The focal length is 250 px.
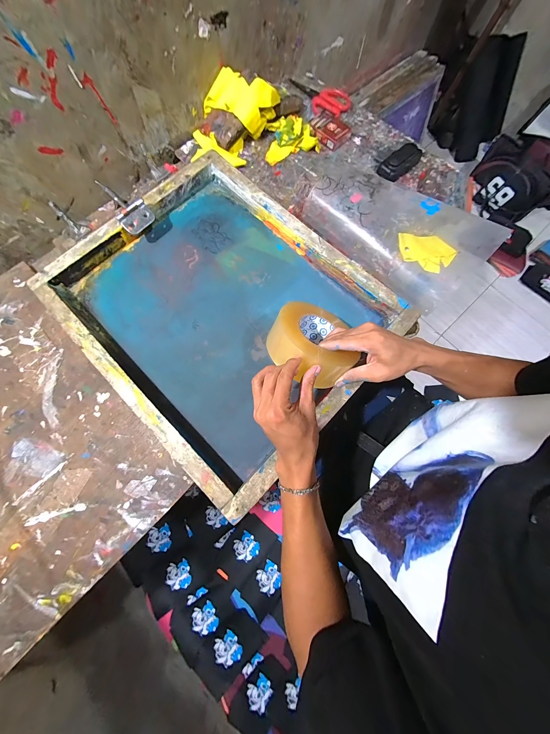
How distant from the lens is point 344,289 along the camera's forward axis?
486 mm

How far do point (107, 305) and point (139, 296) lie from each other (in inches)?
2.45

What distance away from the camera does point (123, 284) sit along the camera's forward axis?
1.581 ft

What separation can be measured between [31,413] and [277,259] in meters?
0.526

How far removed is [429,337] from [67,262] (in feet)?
4.106

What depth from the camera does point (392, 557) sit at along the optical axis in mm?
234

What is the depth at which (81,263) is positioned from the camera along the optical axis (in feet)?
1.537

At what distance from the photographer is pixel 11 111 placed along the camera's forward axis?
38.5cm

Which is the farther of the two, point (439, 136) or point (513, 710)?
point (439, 136)

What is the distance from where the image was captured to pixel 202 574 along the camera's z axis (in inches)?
35.66

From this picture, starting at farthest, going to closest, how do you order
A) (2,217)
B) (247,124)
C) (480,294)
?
(480,294) > (247,124) > (2,217)

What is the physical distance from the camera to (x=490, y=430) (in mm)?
258

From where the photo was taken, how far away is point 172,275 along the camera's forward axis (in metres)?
0.486

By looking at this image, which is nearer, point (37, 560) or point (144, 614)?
point (37, 560)

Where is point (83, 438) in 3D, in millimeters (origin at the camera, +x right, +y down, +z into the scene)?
(-323, 121, 415)

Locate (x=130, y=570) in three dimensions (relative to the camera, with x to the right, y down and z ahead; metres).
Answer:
(-0.515, 0.725, 0.875)

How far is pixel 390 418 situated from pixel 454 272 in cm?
106.8

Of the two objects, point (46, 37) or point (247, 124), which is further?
point (247, 124)

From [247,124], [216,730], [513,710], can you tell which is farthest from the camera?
[216,730]

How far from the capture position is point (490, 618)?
15.9 centimetres

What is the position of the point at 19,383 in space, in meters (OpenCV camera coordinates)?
(-0.452, 0.029, 0.434)

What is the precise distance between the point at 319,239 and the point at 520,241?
50.45 inches

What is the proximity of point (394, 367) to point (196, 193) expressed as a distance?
0.544 metres
